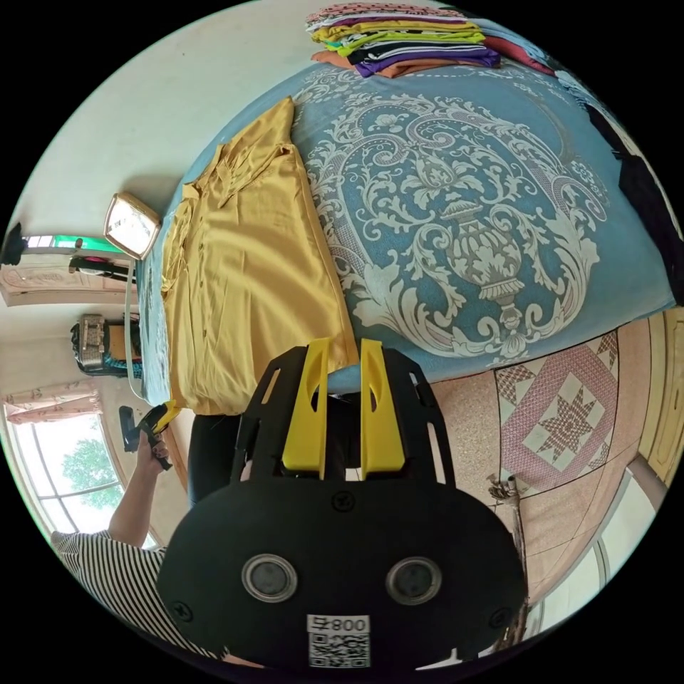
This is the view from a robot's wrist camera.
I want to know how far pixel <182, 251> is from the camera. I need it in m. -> Roughly 0.47 meters.
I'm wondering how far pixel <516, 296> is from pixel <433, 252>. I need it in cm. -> Straight line: 10 centimeters.
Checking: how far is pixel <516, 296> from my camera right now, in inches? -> Looks like 6 inches.
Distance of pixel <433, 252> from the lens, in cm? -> Roughly 19 centimeters from the viewpoint.
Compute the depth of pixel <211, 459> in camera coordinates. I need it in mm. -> Roughly 381 millimeters.
